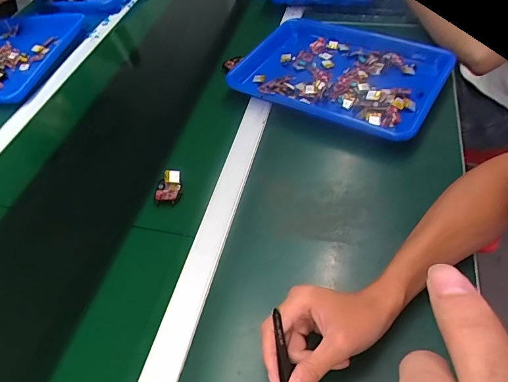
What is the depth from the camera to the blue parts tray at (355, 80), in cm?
70.5
